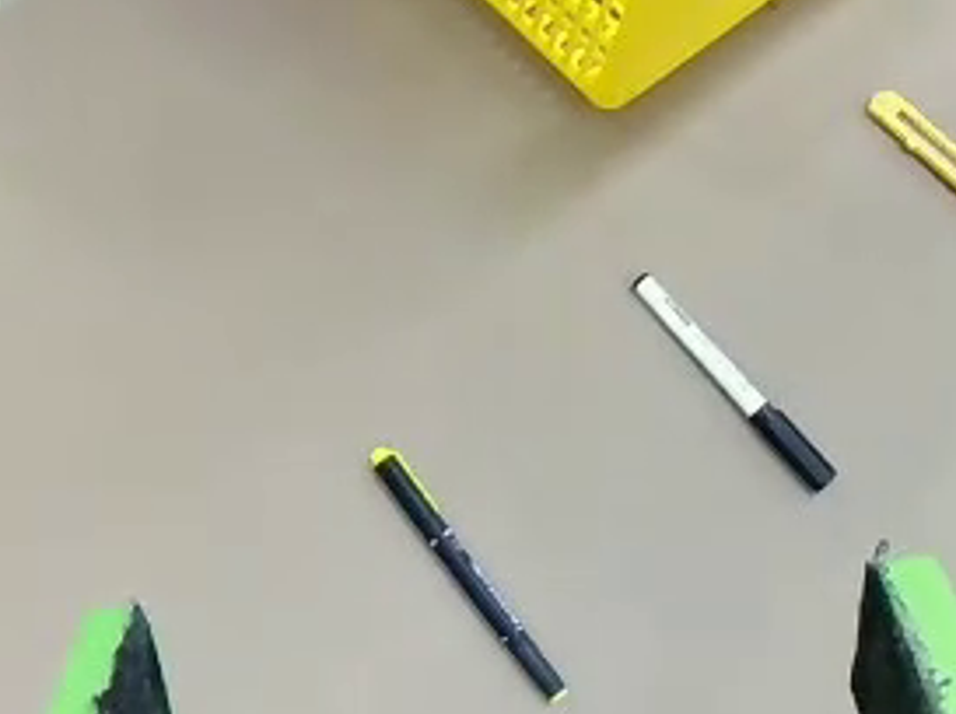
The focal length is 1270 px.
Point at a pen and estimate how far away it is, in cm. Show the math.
Location: (467, 572)
Endpoints: (376, 449), (561, 696)
Size in pixels = √((561 − 376)² + (696 − 449)²) = 309 px
Actual size ≈ 13.4 cm
Depth = focal length × actual size / size in pixels = 1270 × 13.4 / 309 = 55.1 cm
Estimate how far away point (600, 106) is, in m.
0.65
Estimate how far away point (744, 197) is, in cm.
65.8
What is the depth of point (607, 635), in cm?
53.0
